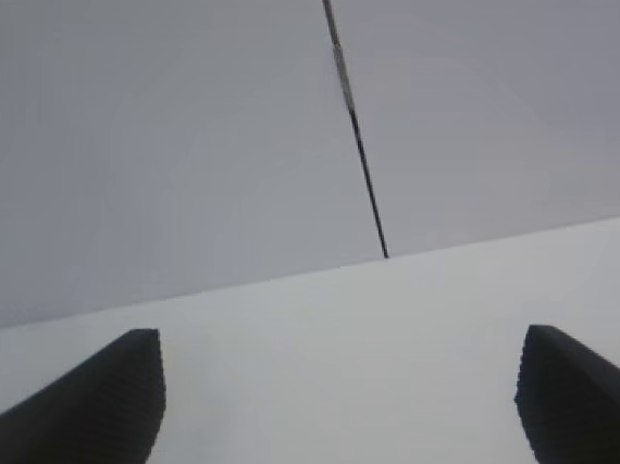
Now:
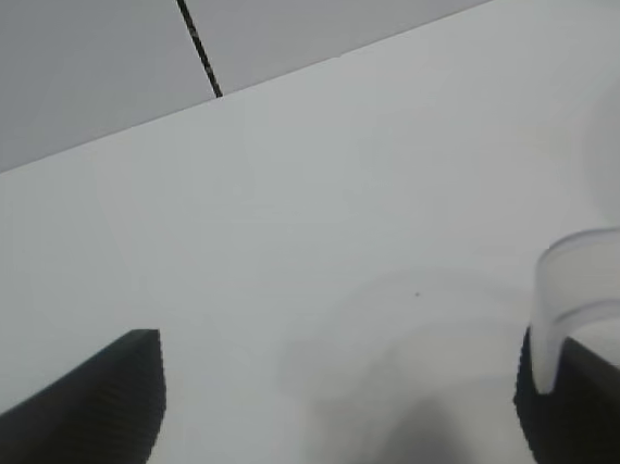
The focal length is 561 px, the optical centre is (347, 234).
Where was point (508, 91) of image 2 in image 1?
[597, 329]
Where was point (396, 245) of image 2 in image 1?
[494, 441]
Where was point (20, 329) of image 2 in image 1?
[263, 430]
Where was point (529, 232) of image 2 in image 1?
hidden
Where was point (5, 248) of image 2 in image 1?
[253, 362]
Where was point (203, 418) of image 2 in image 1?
out of view
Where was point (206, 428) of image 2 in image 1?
out of view
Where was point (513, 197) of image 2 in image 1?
hidden
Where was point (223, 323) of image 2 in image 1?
out of view
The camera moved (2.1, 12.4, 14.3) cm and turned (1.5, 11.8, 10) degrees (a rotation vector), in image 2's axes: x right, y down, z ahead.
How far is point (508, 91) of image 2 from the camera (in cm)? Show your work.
Match in image 1: (597, 329)
Lens distortion: small
Corrected for the turn = (597, 329) rotated by (-1.5, -11.8, -10) degrees = (482, 305)
Shift in y = 305 - 91 = 214 px
Pixels from centre = 305 - 234 = 71 px
Depth = (focal length · move down - pixels from centre · move ahead) / shift = (561 · 12.4 - 71 · 14.3) / 214 = (6956.4 - 1015.3) / 214 = 5941.1 / 214 = 27.8 cm
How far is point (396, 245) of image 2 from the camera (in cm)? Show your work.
Match in image 1: (494, 441)
Lens distortion: small
Corrected for the turn = (494, 441) rotated by (-1.5, -11.8, -10) degrees = (410, 432)
Shift in y = 432 - 245 = 187 px
Pixels from centre = 432 - 234 = 198 px
Depth = (focal length · move down - pixels from centre · move ahead) / shift = (561 · 12.4 - 198 · 14.3) / 187 = (6956.4 - 2831.4) / 187 = 4125 / 187 = 22.1 cm
